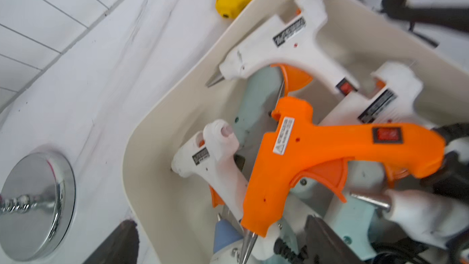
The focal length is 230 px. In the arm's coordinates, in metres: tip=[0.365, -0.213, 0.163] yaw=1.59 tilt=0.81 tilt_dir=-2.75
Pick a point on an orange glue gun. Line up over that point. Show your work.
Orange glue gun: at (306, 150)
Where the gripper would land: (250, 202)
Offset right in the picture ≈ 0.040 m
Offset up in the picture ≈ 0.032 m
Picture right, in the arm's axes = (cos(yaw), sin(yaw)) = (cos(1.59), sin(1.59)) = (-0.019, 1.000)
Picture up, in the arm's axes = (-sin(yaw), cos(yaw)) = (-1.000, -0.019)
Move = offset right · picture right + offset up · picture up = 0.040 · (-0.019, 1.000) + 0.032 · (-1.000, -0.019) = (-0.033, 0.039) m
Goal = tip + move = (0.365, -0.213) + (-0.033, 0.039) = (0.332, -0.174) m
Distance to move = √((-0.033)² + 0.039²) = 0.051 m
Lined up before the move (within 0.02 m)? 0.051 ≥ 0.02, so no
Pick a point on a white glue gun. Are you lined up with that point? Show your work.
White glue gun: at (279, 42)
Where the gripper would land: (250, 202)
Offset right in the picture ≈ 0.028 m
Offset up in the picture ≈ 0.113 m
Picture right, in the arm's axes = (cos(yaw), sin(yaw)) = (cos(1.59), sin(1.59)) = (-0.019, 1.000)
Picture up, in the arm's axes = (-sin(yaw), cos(yaw)) = (-1.000, -0.019)
Move = offset right · picture right + offset up · picture up = 0.028 · (-0.019, 1.000) + 0.113 · (-1.000, -0.019) = (-0.114, 0.026) m
Goal = tip + move = (0.365, -0.213) + (-0.114, 0.026) = (0.251, -0.187) m
Distance to move = √((-0.114)² + 0.026²) = 0.117 m
Lined up (within 0.02 m)? 0.117 ≥ 0.02, so no
